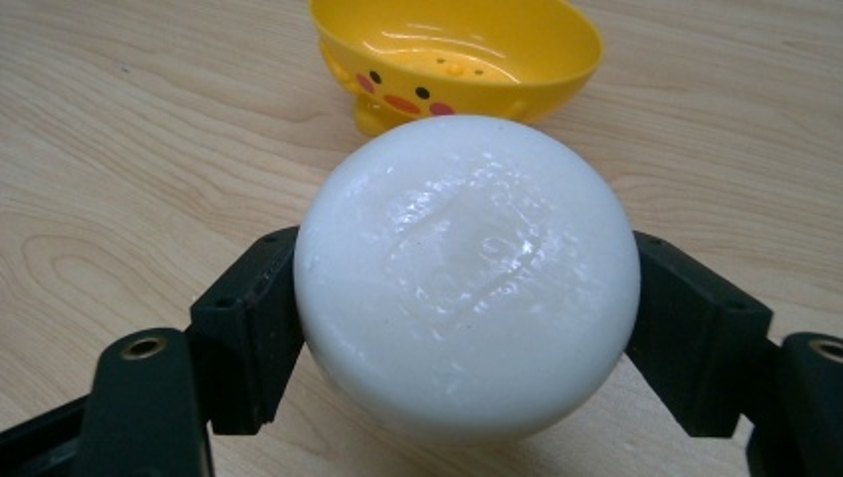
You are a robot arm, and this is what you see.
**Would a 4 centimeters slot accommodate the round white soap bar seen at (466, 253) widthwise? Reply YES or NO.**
NO

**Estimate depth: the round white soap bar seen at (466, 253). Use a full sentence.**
Along the camera's viewing axis, the round white soap bar seen at (466, 253) is 8 centimeters out.

